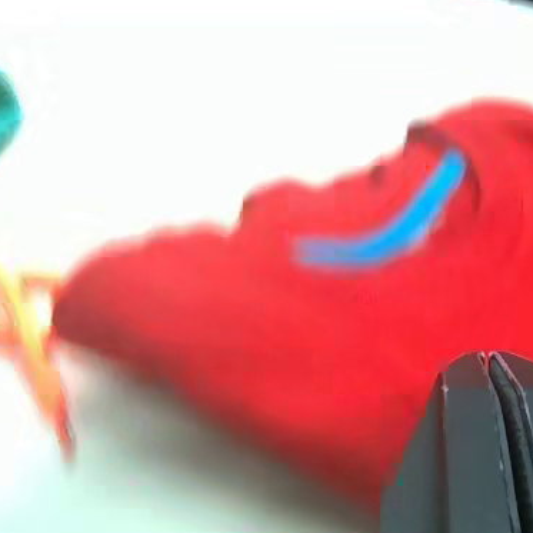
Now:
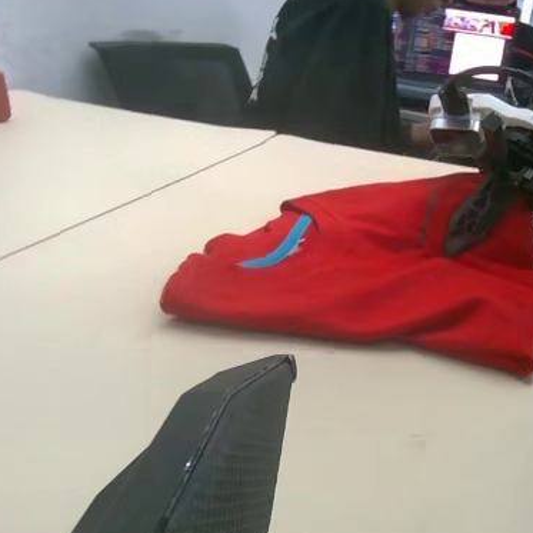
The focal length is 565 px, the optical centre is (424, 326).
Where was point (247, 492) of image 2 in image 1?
on the gripper
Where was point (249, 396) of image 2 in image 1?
on the gripper
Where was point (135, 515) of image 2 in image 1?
on the gripper
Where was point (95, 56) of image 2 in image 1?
out of view
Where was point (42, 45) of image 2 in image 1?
out of view
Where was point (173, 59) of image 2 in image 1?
out of view
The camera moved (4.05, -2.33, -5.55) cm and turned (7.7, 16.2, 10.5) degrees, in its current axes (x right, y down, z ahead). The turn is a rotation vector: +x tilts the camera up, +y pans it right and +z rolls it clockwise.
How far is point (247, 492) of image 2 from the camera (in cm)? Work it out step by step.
Match in image 1: it moves with the camera, so can't triangulate
Depth: about 7.6 cm
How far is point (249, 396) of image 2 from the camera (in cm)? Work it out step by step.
Match in image 1: it moves with the camera, so can't triangulate
Depth: about 7.8 cm
